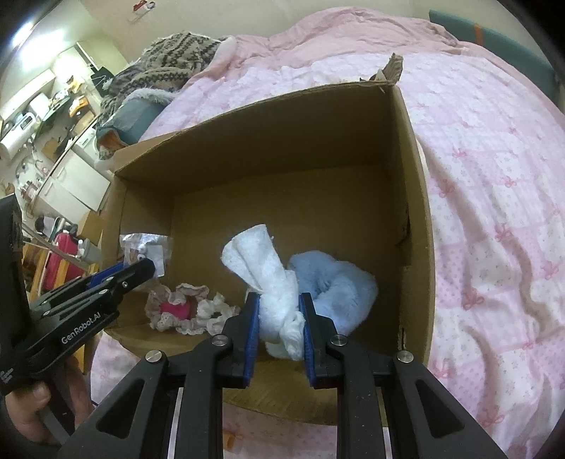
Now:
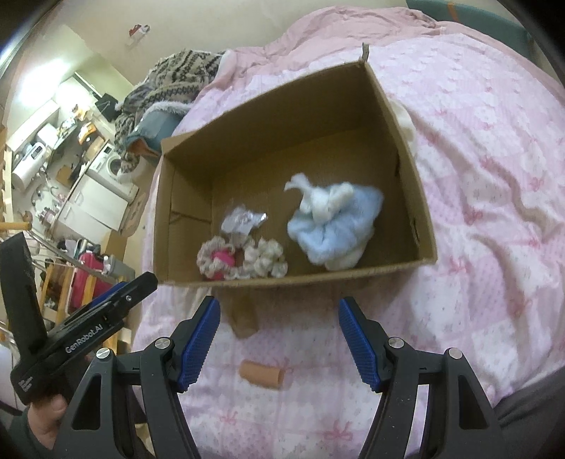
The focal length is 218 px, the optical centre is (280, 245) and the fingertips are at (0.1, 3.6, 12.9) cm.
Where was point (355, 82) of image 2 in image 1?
[374, 108]
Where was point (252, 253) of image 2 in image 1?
[206, 309]
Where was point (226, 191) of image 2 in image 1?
[189, 219]
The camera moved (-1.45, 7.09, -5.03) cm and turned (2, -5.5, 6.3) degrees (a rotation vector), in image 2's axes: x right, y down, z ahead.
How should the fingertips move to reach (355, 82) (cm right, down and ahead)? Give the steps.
In image 1: (374, 108)
Lens distortion: too large to triangulate
Depth: about 15.8 cm
Right of the camera: about 7.2 cm
Down from the camera: about -15.8 cm
From the fingertips = (right, down, depth) - fingertips = (7.2, -15.8, 15.8) - (0.1, 3.6, 12.9) = (7.1, -19.4, 2.9) cm
Between the fingers? no
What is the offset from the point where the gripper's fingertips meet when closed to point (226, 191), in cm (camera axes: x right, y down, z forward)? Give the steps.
In image 1: (189, 219)
Lens distortion: small
Without the rotation = (189, 219) rotated by (-2, 5.5, -6.3) degrees = (211, 236)
Parallax in y = 236 - 191 = 45 px
Pixels from centre = 236 - 245 = -9 px
Depth = (focal length * move down - pixels from centre * move ahead) / parallax = (218 * 7.09 - (-9) * (-5.03)) / 45 = (1545.62 - 45.27) / 45 = 1500.35 / 45 = 33.3 cm
Right of the camera: about -8.7 cm
Down from the camera: about -8.5 cm
From the fingertips = (right, down, depth) - fingertips = (-8.7, -8.5, 33.3) - (0.1, 3.6, 12.9) = (-8.8, -12.1, 20.4) cm
Between the fingers? no
